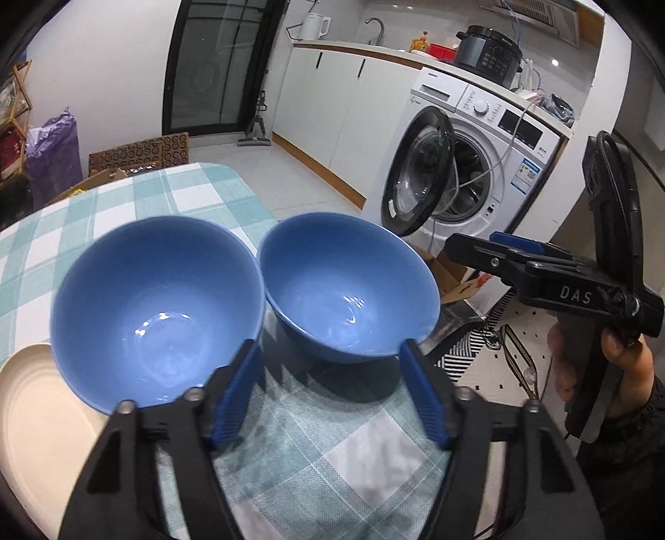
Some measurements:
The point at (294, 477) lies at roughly 158 mm from the camera.
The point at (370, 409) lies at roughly 219 mm from the camera.
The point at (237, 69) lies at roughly 1269 mm from the camera.
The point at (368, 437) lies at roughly 198 mm from the camera.
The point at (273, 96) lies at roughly 1569 mm from the camera.
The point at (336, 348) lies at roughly 159 mm from the camera.
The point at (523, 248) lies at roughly 190 mm from the camera.
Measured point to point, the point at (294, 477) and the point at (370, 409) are 97 mm apart.
